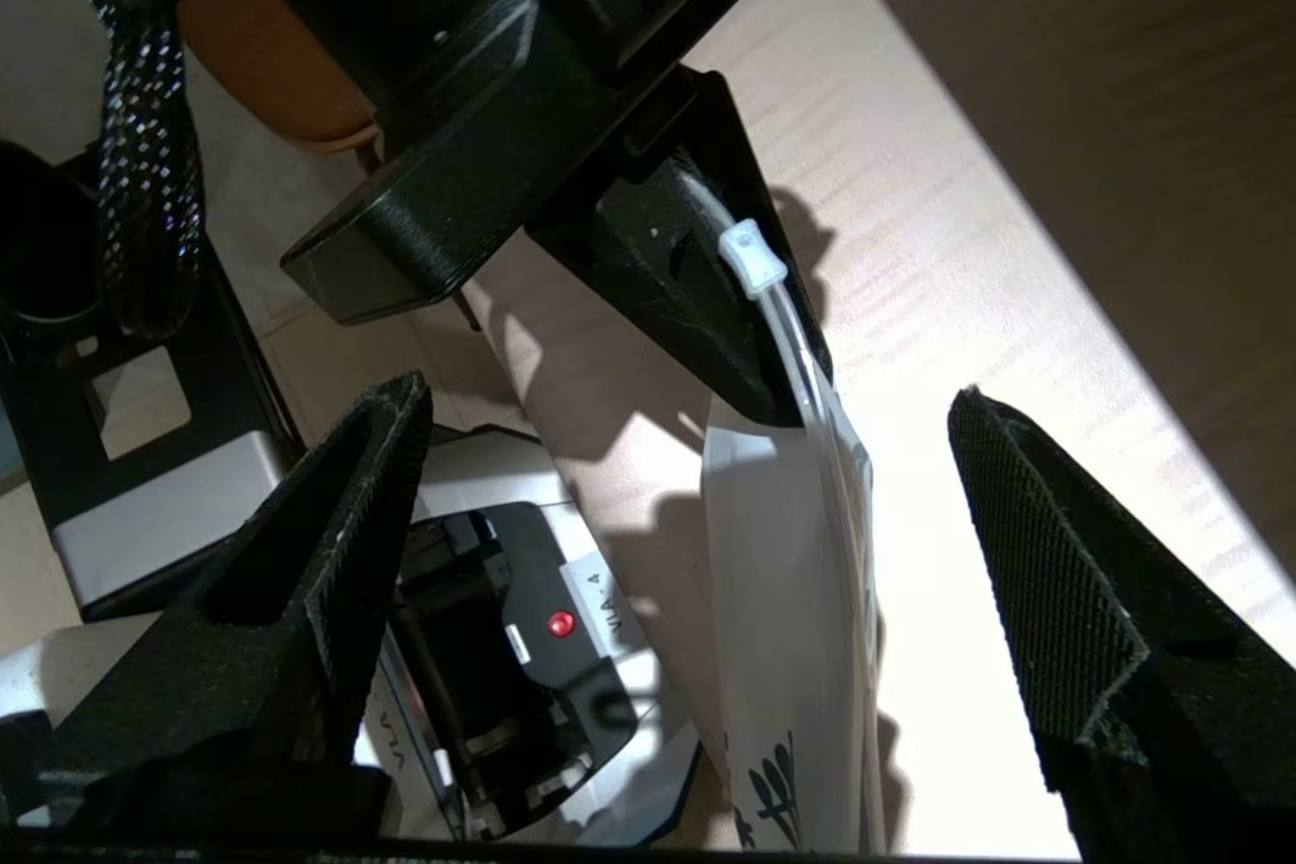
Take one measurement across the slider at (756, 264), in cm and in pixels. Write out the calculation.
Physical size ≈ 1.4 cm
Edges: (733, 227), (770, 287)
Size in pixels = √((770 - 733)² + (287 - 227)²) = 70 px
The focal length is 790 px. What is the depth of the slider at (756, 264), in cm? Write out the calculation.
Depth = focal length · physical size / size in pixels = 790 · 1.4 / 70 = 15.8 cm
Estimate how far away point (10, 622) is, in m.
1.240
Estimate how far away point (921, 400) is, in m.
0.298
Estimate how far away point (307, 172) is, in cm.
125.6
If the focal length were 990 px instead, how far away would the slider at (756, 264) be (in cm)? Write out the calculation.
Depth = focal length · physical size / size in pixels = 990 · 1.4 / 70 = 19.8 cm
